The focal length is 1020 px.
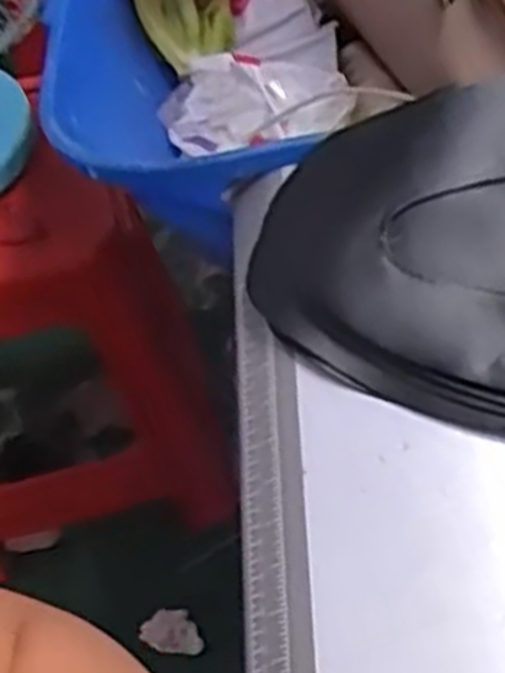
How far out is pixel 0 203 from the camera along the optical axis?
1.088 m

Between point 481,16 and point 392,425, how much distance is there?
1.251ft

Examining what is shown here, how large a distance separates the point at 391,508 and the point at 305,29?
1.671 feet

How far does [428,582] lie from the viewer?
481mm

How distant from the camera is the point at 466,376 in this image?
52.8 cm

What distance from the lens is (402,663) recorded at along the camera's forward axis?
0.458 meters

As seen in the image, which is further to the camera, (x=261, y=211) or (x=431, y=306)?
(x=261, y=211)

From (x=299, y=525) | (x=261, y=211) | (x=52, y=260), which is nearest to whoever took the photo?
(x=299, y=525)

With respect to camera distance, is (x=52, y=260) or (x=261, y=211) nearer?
(x=261, y=211)

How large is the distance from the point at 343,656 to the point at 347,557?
0.053 metres

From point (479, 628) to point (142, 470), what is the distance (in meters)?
0.851

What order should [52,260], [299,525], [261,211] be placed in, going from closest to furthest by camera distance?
1. [299,525]
2. [261,211]
3. [52,260]

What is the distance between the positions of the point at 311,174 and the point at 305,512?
24.4 cm

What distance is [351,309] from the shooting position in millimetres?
550

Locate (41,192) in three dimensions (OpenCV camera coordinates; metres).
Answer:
(-0.211, -0.141, 1.081)

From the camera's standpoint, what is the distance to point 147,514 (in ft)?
4.291

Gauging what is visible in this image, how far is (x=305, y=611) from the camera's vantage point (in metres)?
0.478

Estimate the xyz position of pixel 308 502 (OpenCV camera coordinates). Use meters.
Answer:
(0.029, 0.086, 0.516)

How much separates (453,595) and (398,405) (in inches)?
4.40

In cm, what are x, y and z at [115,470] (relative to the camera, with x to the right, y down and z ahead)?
(-16.9, 16.7, 125.9)

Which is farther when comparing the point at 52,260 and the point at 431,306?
the point at 52,260

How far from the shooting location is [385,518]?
0.506 metres

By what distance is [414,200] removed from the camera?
1.955 ft
